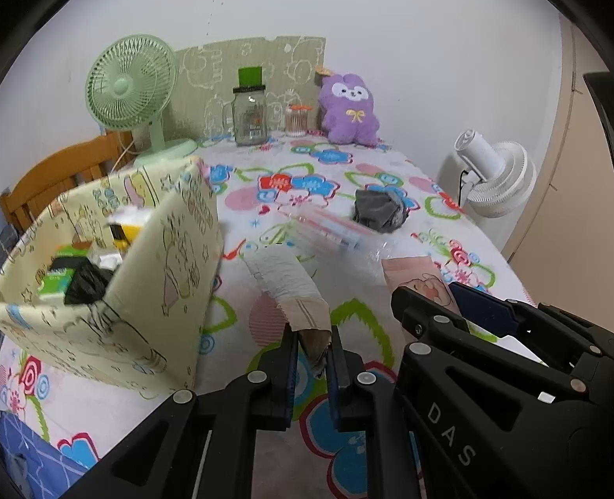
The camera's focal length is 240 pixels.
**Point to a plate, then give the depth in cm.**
not in the image

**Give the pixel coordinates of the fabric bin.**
<121, 277>

